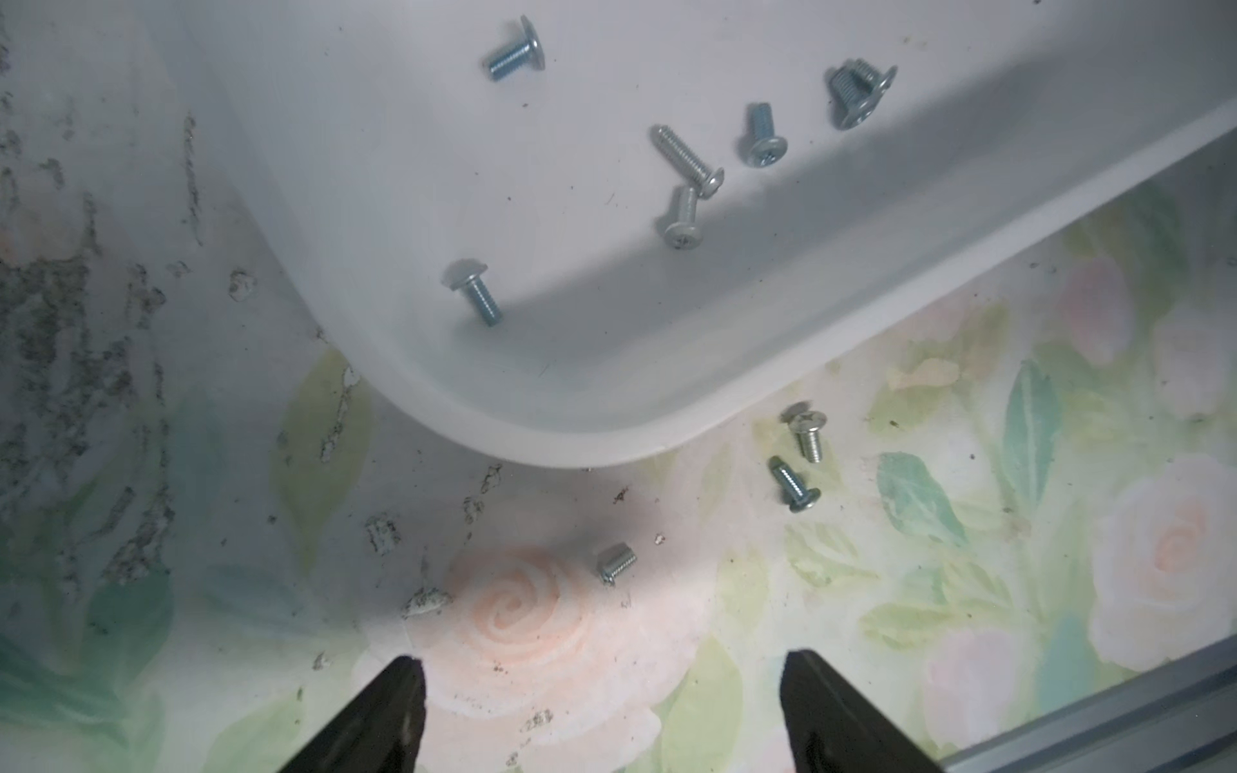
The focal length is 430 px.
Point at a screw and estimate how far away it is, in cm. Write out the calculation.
Pixel: (706, 178)
Edge pixels: (654, 138), (717, 188)
Apparent size = sqrt((717 - 654)^2 + (188 - 138)^2) = 80 px
Actual size: about 2.4 cm
Depth = focal length * actual size / apparent size = 430 * 2.4 / 80 = 12.9 cm
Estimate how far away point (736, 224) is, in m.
0.140
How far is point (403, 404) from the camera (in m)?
0.071
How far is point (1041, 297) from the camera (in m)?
0.162
